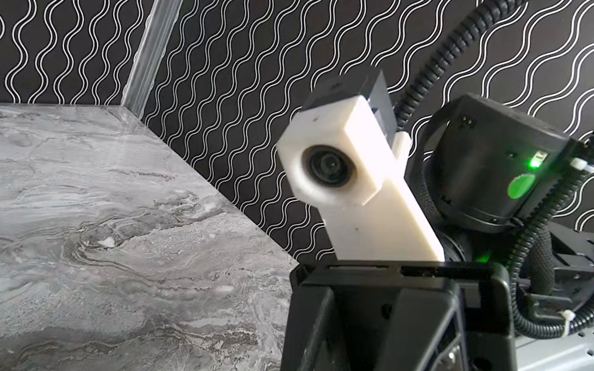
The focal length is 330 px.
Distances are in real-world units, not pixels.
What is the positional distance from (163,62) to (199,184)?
30.1cm

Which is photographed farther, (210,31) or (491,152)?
(210,31)

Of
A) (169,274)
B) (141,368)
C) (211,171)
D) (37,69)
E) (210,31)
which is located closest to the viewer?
(141,368)

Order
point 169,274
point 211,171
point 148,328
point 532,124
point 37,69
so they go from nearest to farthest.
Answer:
point 532,124 < point 148,328 < point 169,274 < point 37,69 < point 211,171

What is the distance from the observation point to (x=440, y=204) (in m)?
0.190

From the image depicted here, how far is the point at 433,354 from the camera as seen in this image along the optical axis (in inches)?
4.30

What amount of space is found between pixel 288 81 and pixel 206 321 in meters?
0.444

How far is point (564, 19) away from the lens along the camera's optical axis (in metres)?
0.488

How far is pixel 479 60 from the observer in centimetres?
53.1

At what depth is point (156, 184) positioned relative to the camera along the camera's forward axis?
611 millimetres

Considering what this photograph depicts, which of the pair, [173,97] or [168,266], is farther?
[173,97]

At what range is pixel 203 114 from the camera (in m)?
0.764

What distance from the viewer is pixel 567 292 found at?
220mm

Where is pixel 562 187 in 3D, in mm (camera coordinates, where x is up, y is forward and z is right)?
(-2, 164, 130)

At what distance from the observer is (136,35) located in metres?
0.732

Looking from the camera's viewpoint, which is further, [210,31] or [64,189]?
[210,31]

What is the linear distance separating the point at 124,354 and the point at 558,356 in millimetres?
446

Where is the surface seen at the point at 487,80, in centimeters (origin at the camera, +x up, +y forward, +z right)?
(15.3, 53.3, 29.7)

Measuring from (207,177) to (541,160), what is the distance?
71.1 cm

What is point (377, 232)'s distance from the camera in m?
0.151

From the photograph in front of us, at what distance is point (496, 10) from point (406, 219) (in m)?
0.085

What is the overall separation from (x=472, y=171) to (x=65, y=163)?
57.7 centimetres

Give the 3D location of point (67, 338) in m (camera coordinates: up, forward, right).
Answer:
(-0.149, 0.328, -0.239)
